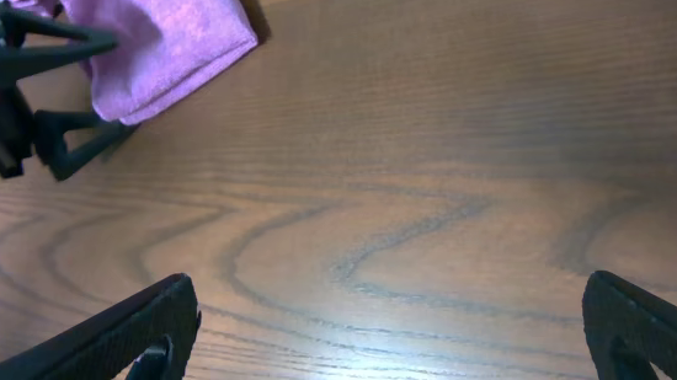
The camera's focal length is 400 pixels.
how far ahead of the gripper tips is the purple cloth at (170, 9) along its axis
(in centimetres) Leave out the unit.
28
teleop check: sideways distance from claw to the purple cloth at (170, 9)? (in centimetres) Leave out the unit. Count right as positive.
-18
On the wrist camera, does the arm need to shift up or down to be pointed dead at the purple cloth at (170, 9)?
up
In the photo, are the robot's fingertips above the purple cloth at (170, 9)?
no
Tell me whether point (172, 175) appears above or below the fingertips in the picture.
above
